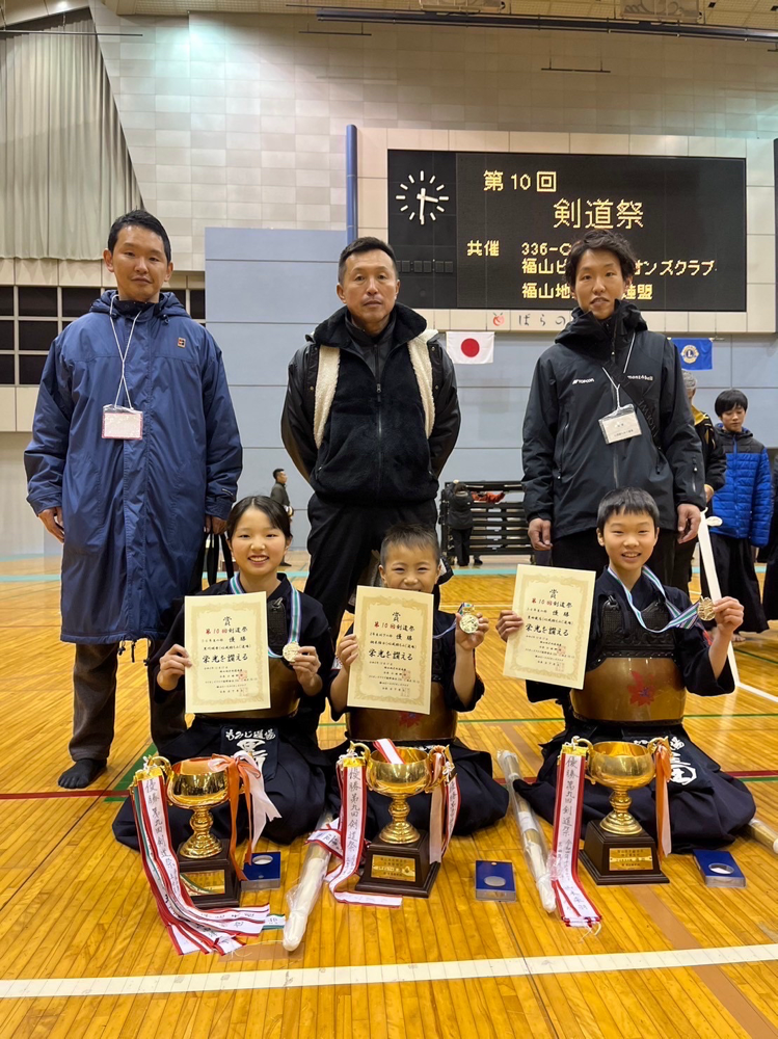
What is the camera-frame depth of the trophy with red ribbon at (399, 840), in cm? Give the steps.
Edge pixels: (411, 747), (398, 896)
Actual size across the line of sight ≈ 35.6 cm
Apparent size = √((411 − 398)² + (896 − 747)²) = 150 px
Focal length ≈ 760 px
Distance from the camera = focal length × actual size / apparent size = 760 × 35.6 / 150 = 180.4 cm
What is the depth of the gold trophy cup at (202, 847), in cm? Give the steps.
Edge pixels: (203, 758), (203, 908)
Actual size across the line of sight ≈ 34.5 cm
Apparent size = 908 − 758 = 150 px
Distance from the camera = focal length × actual size / apparent size = 760 × 34.5 / 150 = 174.8 cm
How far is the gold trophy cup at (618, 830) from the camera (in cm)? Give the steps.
Edge pixels: (626, 743), (626, 884)
Actual size across the line of sight ≈ 34.3 cm
Apparent size = 884 − 743 = 141 px
Distance from the camera = focal length × actual size / apparent size = 760 × 34.3 / 141 = 184.9 cm
